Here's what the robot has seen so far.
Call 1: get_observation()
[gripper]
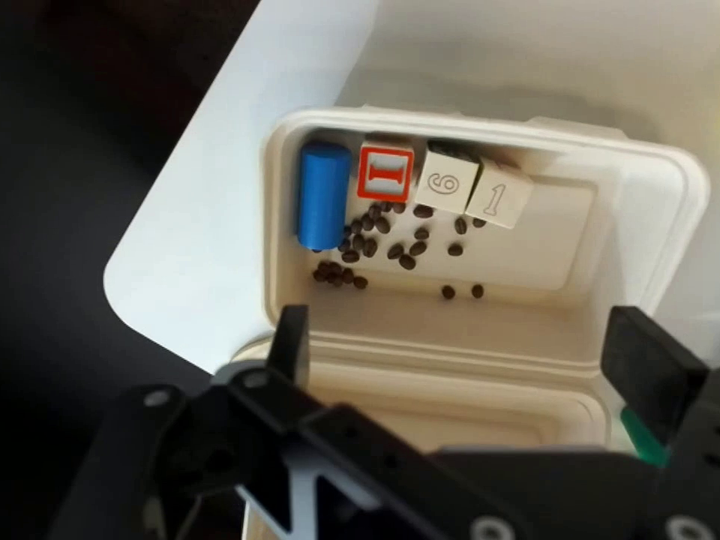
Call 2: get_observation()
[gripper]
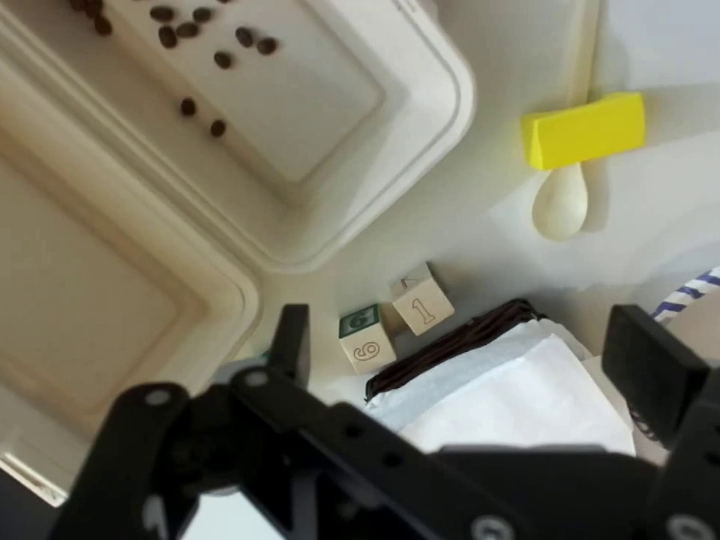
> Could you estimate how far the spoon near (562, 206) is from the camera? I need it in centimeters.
35 cm.
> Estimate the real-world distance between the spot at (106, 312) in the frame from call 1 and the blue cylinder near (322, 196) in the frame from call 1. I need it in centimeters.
52 cm.
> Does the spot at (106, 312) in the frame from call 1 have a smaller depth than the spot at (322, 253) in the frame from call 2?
No.
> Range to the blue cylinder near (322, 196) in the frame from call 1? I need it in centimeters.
32 cm.
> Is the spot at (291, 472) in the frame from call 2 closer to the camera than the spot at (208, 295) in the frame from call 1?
Yes.
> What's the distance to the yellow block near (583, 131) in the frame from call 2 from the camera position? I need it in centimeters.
31 cm.
